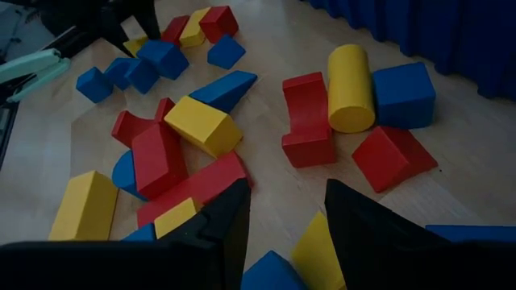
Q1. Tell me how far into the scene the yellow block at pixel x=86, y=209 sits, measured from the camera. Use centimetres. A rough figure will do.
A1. 21 centimetres.

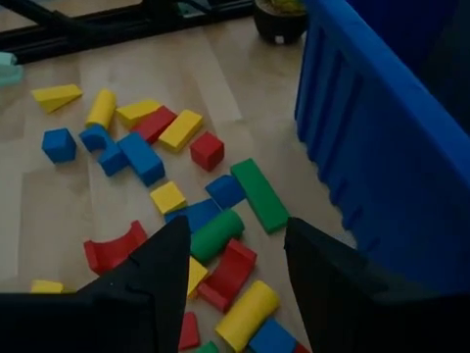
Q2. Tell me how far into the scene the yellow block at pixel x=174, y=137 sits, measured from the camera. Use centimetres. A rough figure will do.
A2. 41 centimetres.

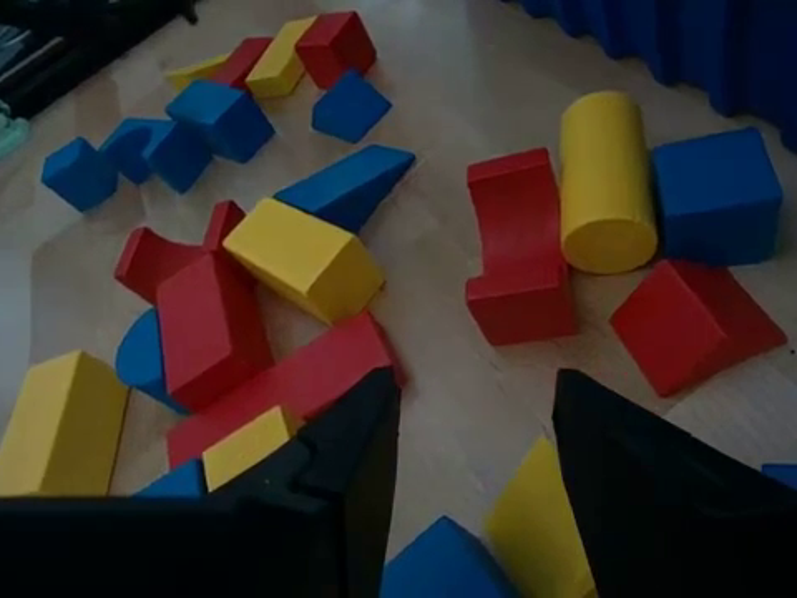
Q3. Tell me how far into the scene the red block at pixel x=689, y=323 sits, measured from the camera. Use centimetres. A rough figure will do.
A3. 15 centimetres.

